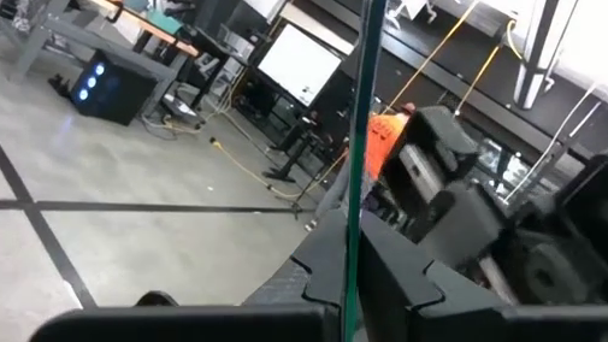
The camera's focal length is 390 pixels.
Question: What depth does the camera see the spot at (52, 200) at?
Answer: 2.03 m.

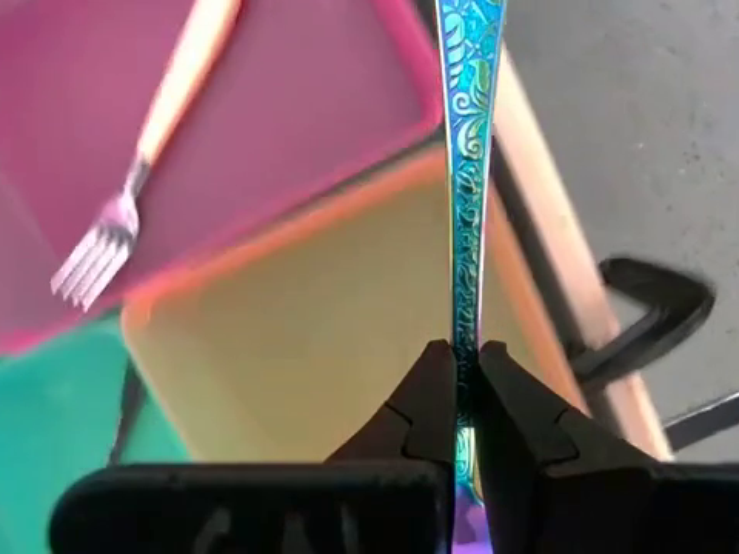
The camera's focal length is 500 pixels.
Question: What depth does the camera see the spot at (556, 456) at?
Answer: 0.06 m.

